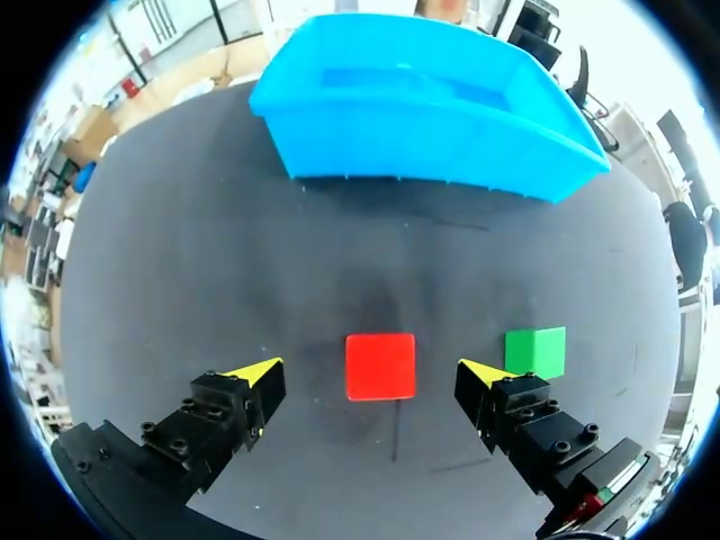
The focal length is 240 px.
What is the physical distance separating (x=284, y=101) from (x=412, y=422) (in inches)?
6.99

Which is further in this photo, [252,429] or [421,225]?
[421,225]

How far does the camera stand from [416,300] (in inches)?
5.18

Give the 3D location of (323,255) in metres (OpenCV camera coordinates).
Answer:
(-0.027, -0.011, 0.134)

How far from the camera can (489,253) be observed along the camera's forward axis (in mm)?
141

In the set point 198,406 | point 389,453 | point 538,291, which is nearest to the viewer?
point 198,406

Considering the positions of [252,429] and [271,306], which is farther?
[271,306]

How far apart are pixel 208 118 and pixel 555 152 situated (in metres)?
0.298

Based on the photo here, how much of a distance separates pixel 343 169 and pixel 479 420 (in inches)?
5.97

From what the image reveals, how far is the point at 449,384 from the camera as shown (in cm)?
12.2

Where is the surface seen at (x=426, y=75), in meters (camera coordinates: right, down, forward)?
(0.059, -0.208, 0.177)

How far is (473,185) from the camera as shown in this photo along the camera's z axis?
0.493ft

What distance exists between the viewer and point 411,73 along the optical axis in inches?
6.92

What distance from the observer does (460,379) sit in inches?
3.70

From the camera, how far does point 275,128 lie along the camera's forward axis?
98 mm

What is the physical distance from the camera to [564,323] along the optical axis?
0.134 m

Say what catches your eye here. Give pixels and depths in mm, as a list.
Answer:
- green cube (537,352): 100 mm
- red cube (381,365): 96 mm

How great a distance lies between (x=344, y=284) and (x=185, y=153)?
0.198 m
